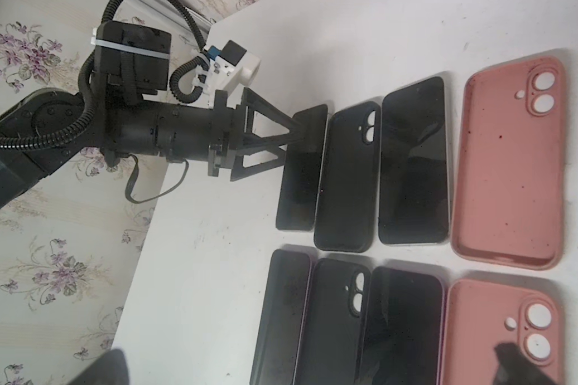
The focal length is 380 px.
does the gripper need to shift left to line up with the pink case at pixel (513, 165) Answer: No.
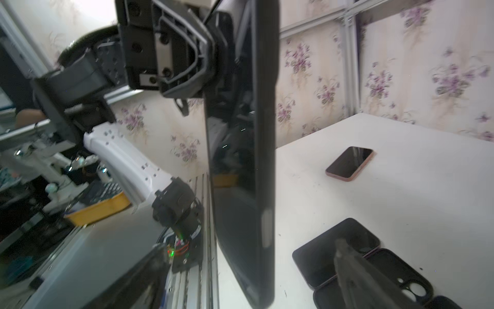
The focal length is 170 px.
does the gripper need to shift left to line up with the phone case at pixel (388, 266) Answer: No.
